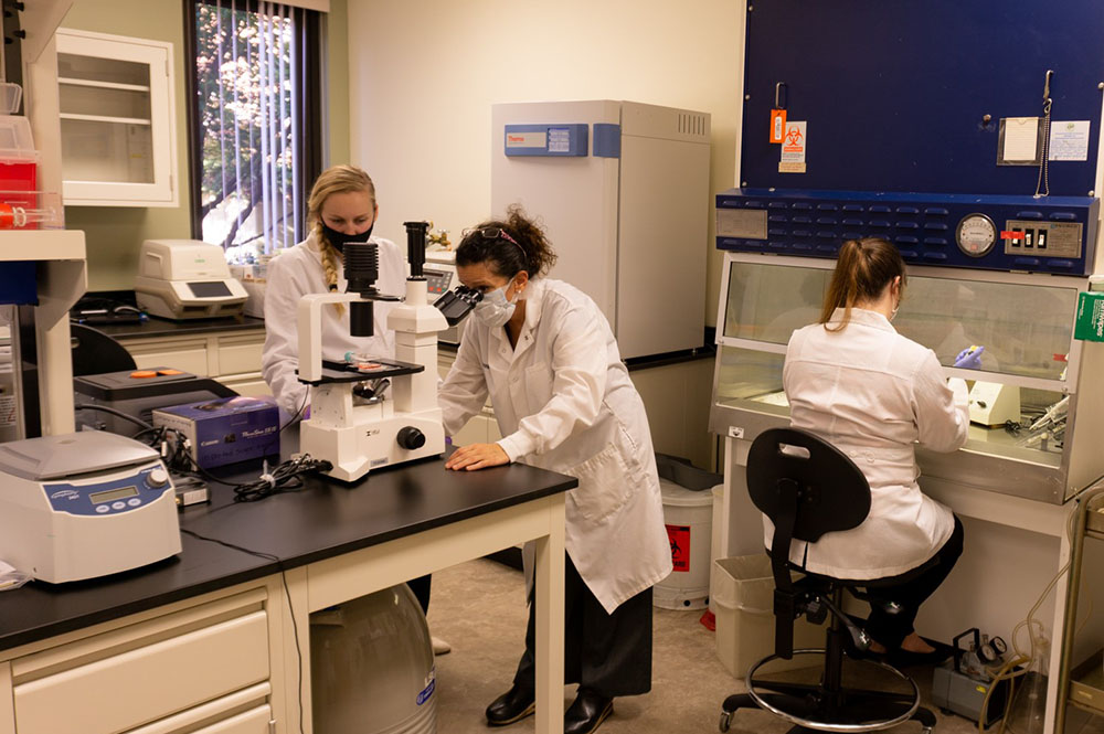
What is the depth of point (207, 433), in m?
2.15
